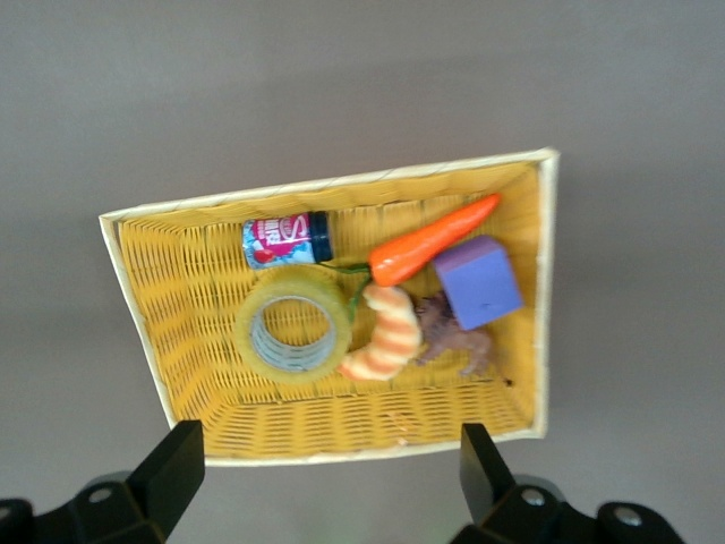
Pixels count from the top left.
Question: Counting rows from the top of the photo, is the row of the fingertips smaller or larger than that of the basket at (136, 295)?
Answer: larger

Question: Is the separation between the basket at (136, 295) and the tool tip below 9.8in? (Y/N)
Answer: N

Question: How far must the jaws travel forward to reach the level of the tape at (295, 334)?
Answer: approximately 316mm

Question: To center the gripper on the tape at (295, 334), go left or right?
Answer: left

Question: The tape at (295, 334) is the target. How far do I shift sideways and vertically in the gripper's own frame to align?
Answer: left by 63mm / down by 44mm

